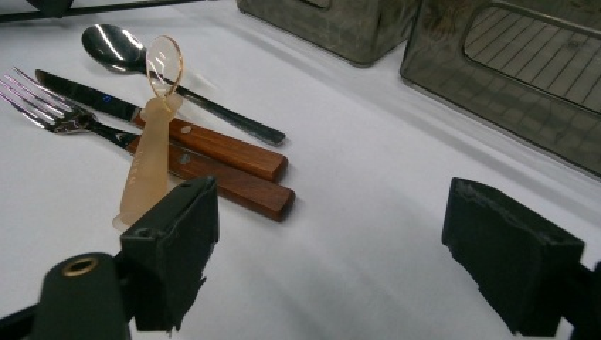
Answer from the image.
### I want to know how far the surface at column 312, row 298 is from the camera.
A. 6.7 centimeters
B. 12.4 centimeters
B.

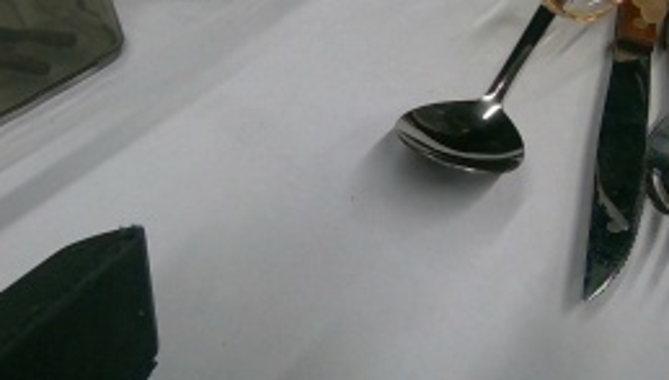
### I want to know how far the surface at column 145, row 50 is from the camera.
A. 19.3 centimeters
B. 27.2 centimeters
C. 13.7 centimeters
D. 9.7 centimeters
A.

